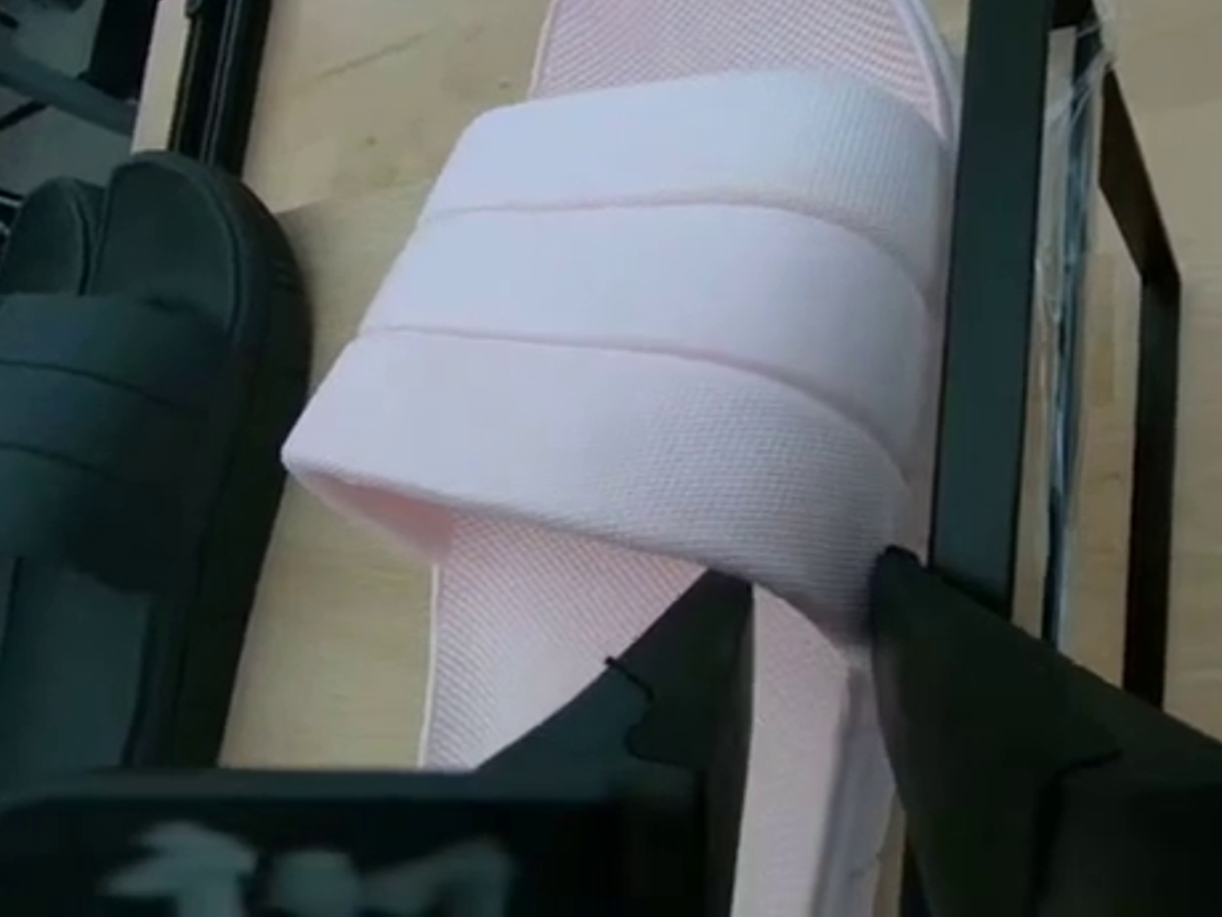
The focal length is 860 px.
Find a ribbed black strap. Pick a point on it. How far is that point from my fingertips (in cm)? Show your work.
Where the fingertips would meet: at (810, 591), depth ≈ 10.9 cm
Ribbed black strap: at (41, 466), depth ≈ 20.6 cm
Forward = object depth - fingertip depth = 20.6 - 10.9 = 9.7 cm
Right of the fingertips ≈ -17.7 cm
Down from the fingertips ≈ -1.3 cm
Straight-line distance = √(forward² + right² + down²) = √(9.7² + (-17.7)² + (-1.3)²) = 20.2 cm
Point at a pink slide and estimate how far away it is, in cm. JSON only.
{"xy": [620, 413], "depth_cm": 11.1}
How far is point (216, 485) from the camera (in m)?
0.226
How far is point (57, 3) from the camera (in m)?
2.345
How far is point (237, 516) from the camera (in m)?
0.233
